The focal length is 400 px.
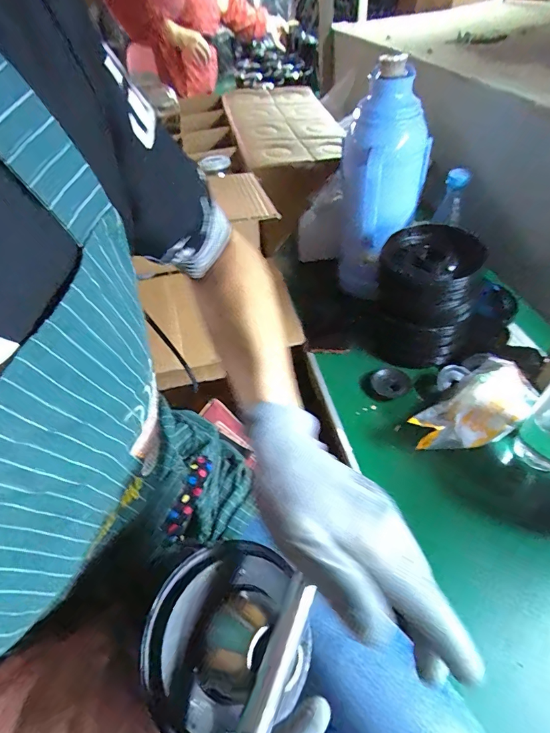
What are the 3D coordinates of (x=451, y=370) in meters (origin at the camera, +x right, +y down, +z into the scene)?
(0.275, 0.007, 0.616)

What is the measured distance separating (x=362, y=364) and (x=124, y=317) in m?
0.453

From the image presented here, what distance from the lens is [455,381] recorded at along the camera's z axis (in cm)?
61.3

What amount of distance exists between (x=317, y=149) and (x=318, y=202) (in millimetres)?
90

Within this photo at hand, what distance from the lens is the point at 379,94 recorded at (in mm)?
577

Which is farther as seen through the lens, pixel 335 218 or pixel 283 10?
pixel 283 10

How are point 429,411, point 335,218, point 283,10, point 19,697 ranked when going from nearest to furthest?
point 19,697, point 429,411, point 335,218, point 283,10

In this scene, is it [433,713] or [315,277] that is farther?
[315,277]

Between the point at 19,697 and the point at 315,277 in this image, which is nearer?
the point at 19,697

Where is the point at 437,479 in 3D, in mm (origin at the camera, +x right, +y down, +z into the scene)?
(224, 156, 545)

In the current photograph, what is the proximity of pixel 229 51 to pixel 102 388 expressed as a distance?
92.11 inches

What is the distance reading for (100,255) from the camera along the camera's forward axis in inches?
9.67

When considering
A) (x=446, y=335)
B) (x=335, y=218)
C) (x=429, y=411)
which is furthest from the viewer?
(x=335, y=218)

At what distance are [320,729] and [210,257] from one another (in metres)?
0.333

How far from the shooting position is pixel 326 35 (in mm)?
1108

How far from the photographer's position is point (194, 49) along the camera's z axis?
144.7 cm

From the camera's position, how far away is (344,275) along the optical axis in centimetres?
79.2

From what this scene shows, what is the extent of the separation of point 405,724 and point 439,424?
1.060 feet

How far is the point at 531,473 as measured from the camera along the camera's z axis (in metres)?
0.524

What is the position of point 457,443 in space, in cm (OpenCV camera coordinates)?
(24.4, 10.2, 52.8)

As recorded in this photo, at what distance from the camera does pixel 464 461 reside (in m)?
0.551

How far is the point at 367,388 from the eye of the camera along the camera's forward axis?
24.75 inches

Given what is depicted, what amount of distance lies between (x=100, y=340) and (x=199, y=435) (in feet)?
0.742
